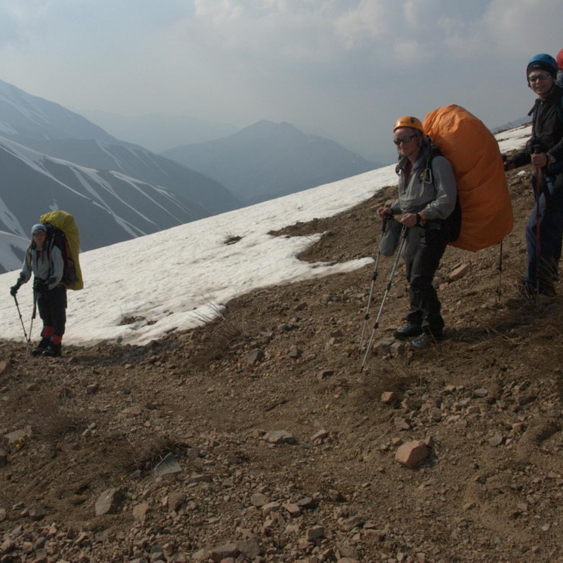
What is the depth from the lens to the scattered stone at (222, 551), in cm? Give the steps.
Opposite edges: (208, 557), (239, 548)
True size across the line of sight ≈ 21.1 cm
Size in the image = √((239 − 208)² + (557 − 548)²) = 32 px
Focal length ≈ 500 px
Depth = focal length × true size ÷ size in the image = 500 × 21.1 ÷ 32 = 329.7 cm
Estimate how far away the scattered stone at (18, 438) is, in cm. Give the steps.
Opposite edges: (6, 444), (32, 431)
True size across the line of sight ≈ 32.4 cm
Size in the image = √((32 − 6)² + (444 − 431)²) = 29 px
Depth = focal length × true size ÷ size in the image = 500 × 32.4 ÷ 29 = 558.6 cm
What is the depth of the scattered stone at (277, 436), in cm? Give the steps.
Opposite edges: (263, 437), (294, 436)
True size across the line of sight ≈ 29.1 cm
Size in the image = √((294 − 263)² + (437 − 436)²) = 31 px
Depth = focal length × true size ÷ size in the image = 500 × 29.1 ÷ 31 = 469.4 cm
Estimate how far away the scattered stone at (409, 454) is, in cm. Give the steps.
Opposite edges: (394, 454), (429, 453)
True size across the line of sight ≈ 27.3 cm
Size in the image = √((429 − 394)² + (454 − 453)²) = 35 px
Depth = focal length × true size ÷ size in the image = 500 × 27.3 ÷ 35 = 390.0 cm
